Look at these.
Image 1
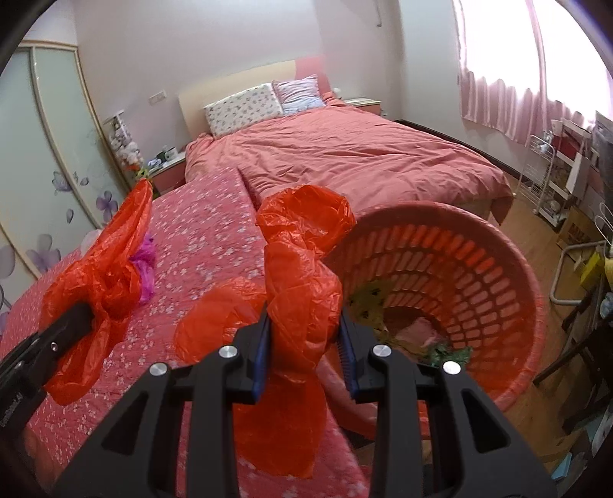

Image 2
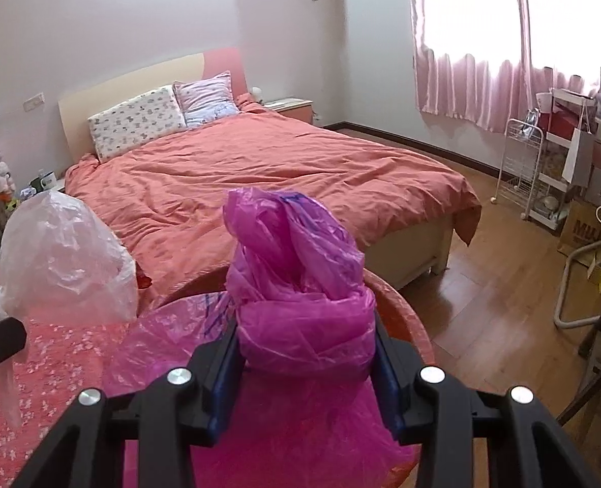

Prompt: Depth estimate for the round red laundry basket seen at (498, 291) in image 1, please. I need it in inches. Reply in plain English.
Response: About 8.9 inches from the camera.

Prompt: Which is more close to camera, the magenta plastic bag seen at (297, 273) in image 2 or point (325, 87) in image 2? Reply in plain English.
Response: The magenta plastic bag seen at (297, 273) in image 2 is nearer the lens.

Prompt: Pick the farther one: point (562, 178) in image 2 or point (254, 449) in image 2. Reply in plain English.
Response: Point (562, 178) in image 2 is the farther one.

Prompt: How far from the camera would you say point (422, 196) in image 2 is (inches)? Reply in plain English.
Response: 36.4 inches, roughly.

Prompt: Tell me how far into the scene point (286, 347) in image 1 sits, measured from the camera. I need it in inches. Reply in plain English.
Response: The camera is 3.5 inches from point (286, 347) in image 1.

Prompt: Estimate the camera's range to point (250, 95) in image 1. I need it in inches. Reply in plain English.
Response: Approximately 69.2 inches.

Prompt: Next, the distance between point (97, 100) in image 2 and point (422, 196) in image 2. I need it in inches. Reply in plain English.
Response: That's roughly 86.3 inches.

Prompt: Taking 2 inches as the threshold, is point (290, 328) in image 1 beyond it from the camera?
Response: yes

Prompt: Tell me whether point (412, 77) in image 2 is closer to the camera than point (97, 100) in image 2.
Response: no

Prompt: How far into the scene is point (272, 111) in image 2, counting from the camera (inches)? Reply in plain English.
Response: 80.8 inches.

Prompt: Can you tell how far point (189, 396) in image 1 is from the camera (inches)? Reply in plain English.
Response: It's roughly 2.4 inches from the lens.

